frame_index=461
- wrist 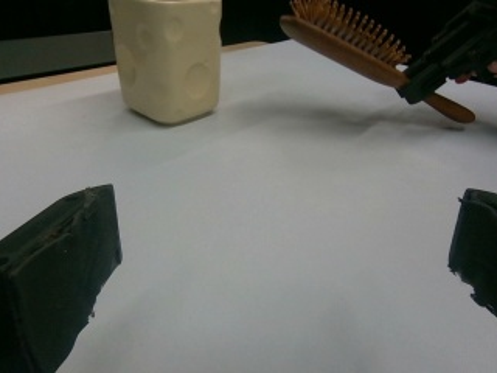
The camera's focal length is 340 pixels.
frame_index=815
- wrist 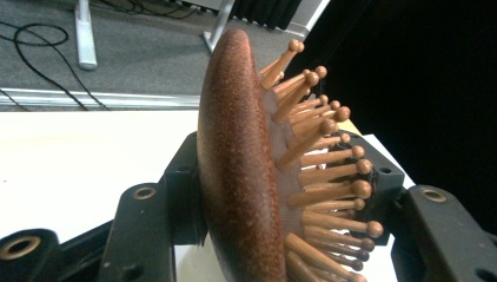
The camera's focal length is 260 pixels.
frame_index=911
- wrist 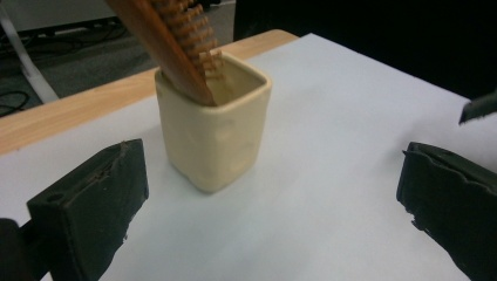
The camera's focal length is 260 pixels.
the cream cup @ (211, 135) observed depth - 201 mm
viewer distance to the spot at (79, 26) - 1397 mm
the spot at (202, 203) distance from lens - 254 mm
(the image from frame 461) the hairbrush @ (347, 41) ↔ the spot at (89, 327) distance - 309 mm
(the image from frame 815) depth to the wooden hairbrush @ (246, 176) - 60 mm
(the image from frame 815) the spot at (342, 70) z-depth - 1441 mm
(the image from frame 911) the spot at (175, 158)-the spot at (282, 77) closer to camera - the spot at (175, 158)
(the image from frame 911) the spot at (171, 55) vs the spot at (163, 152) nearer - the spot at (171, 55)
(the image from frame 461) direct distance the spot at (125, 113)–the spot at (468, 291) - 334 mm
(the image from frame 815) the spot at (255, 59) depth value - 1858 mm
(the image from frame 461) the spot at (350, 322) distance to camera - 167 mm
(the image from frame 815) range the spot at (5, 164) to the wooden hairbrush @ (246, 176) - 271 mm
